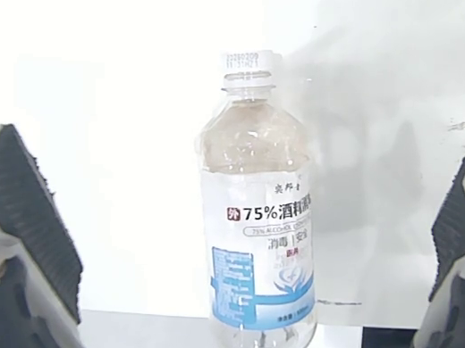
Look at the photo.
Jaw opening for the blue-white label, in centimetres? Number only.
5.5
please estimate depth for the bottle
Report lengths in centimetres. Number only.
21.5
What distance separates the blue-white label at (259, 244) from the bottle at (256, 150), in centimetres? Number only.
4.8
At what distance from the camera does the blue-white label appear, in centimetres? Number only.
21.7
